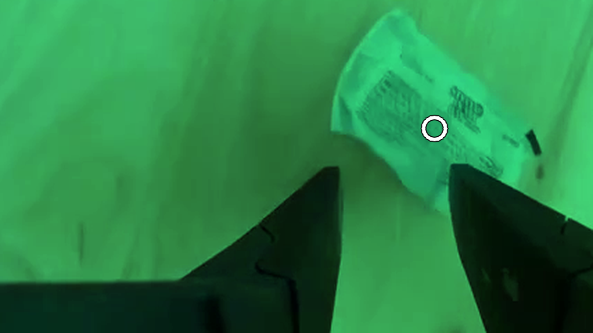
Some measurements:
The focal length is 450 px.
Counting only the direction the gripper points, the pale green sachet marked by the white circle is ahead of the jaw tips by 1.2cm.
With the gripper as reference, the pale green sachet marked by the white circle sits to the right.
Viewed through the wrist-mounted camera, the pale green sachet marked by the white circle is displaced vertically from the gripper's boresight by 0.8cm up.
